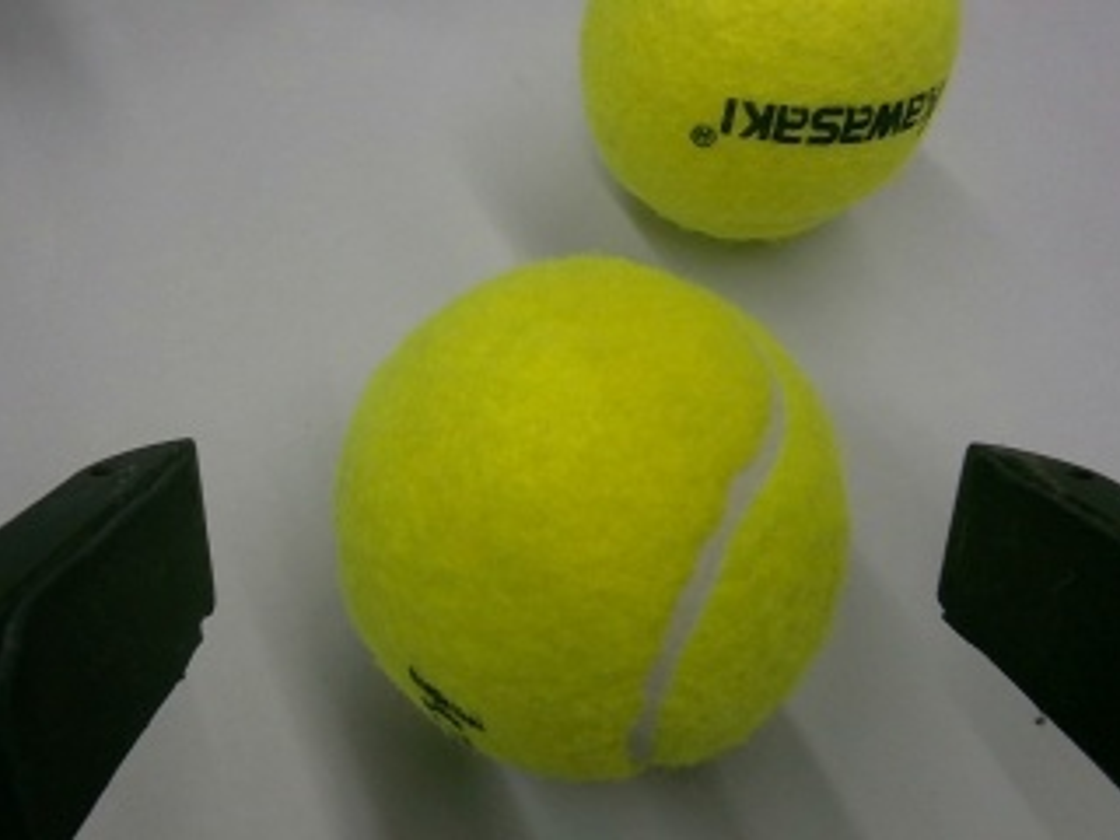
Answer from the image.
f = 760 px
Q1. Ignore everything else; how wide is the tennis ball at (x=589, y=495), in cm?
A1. In reality, the tennis ball at (x=589, y=495) is 6.1 centimetres wide.

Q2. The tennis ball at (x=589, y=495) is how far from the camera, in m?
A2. From the viewpoint of this photo, the tennis ball at (x=589, y=495) is 0.074 metres away.

